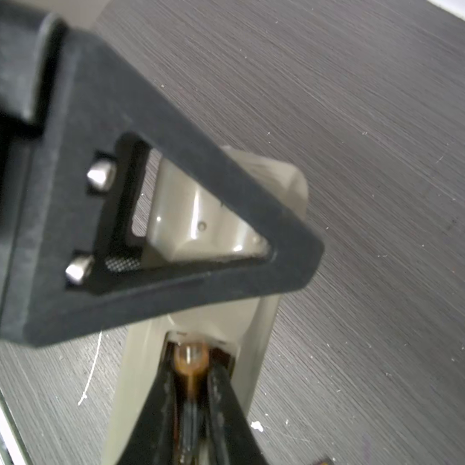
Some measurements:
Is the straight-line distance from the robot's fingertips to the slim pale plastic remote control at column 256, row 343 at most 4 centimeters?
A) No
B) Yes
B
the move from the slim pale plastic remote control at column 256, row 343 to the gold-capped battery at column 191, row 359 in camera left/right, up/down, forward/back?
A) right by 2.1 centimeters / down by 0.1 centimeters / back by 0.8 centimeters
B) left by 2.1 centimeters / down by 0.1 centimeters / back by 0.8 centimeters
B
